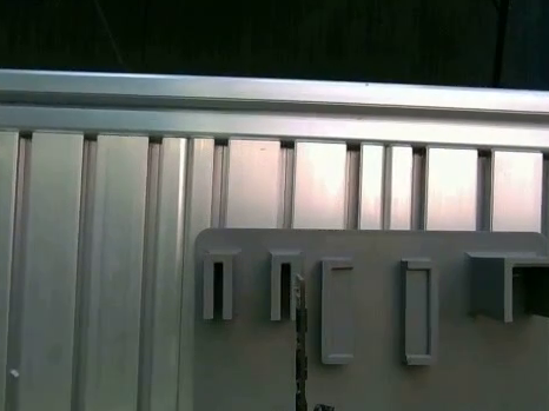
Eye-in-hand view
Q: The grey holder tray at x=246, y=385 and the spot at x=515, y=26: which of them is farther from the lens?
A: The spot at x=515, y=26.
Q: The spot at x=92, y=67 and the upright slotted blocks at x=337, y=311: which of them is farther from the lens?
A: The spot at x=92, y=67.
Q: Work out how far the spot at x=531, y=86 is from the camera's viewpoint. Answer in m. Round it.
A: About 1.11 metres.
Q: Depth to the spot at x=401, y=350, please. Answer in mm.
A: About 262 millimetres.
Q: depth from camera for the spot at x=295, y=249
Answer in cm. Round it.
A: About 27 centimetres.
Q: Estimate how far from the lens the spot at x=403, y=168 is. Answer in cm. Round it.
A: About 28 centimetres.
